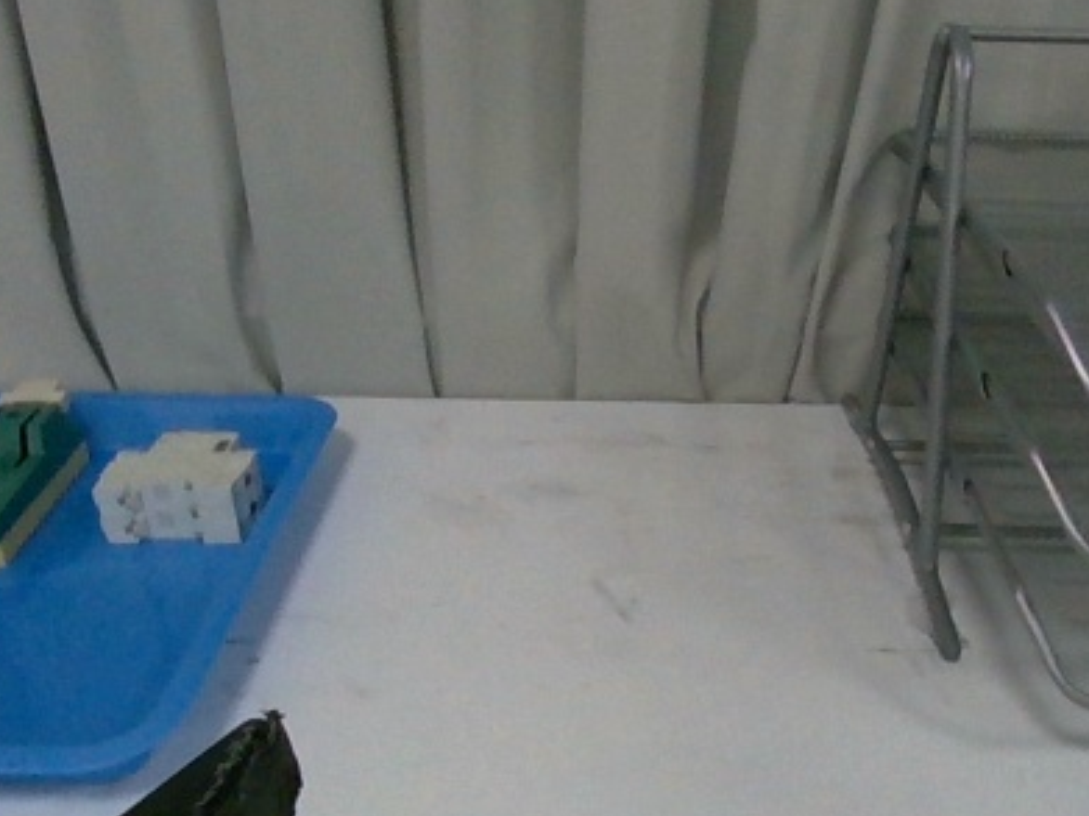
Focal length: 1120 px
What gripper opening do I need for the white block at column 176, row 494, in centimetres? 8.4 centimetres
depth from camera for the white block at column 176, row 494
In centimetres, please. 58.2 centimetres
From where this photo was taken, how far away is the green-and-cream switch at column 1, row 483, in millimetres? 590 millimetres
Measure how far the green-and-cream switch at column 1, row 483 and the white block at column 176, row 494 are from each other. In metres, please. 0.098 metres
